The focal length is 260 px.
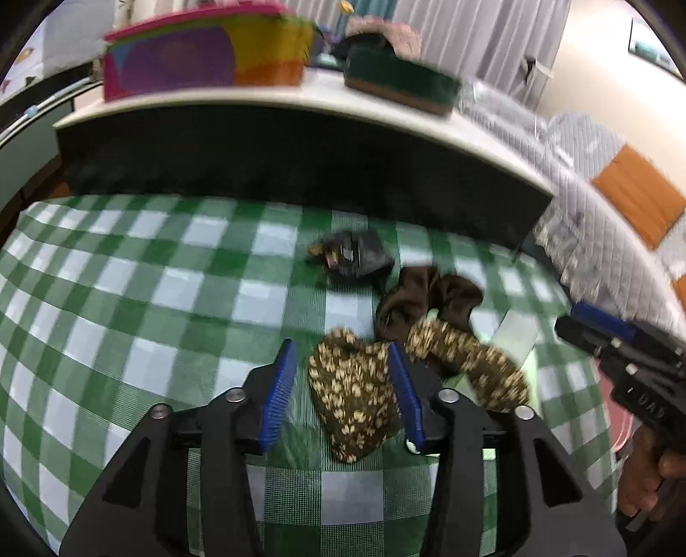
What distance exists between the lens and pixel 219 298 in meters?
0.157

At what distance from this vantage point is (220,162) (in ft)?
0.629

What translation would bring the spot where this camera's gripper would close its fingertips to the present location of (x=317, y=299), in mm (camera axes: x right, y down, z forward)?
(-17, -21, 44)

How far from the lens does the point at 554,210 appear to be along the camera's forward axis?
652 millimetres

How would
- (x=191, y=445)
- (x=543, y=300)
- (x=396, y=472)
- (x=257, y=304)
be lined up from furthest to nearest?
(x=543, y=300)
(x=257, y=304)
(x=396, y=472)
(x=191, y=445)

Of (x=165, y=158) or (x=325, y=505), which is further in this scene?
(x=165, y=158)

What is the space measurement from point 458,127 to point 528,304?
21.4cm

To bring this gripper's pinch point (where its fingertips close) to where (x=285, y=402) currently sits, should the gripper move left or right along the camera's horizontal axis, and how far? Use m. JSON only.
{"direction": "left", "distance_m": 0.021}

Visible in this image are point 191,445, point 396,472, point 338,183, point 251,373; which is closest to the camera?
point 191,445

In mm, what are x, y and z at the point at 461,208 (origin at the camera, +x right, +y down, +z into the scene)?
(114, -69, 232)

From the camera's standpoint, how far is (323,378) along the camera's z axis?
127 millimetres

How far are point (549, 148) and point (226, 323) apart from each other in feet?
4.619

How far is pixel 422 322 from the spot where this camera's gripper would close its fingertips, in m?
0.047

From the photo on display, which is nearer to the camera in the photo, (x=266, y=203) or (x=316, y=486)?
(x=316, y=486)

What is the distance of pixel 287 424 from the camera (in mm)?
119

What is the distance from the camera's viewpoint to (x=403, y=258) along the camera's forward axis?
220mm

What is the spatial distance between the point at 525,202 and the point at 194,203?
1.078 feet

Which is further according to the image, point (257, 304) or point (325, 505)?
point (257, 304)

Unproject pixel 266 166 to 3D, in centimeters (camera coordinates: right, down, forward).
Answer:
(-6.4, -9.4, 20.0)

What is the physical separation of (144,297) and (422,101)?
0.308m

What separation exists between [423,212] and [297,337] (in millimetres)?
165

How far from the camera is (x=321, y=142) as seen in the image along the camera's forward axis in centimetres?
18.7

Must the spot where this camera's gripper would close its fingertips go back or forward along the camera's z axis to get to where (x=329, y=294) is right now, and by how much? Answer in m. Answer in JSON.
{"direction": "forward", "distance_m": 0.049}

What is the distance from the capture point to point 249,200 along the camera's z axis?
22.2 centimetres

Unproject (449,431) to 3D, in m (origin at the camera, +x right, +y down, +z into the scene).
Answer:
(0.030, 0.043, 0.061)

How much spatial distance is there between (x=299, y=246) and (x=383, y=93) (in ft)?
0.610

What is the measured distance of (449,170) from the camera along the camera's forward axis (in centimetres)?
20.2
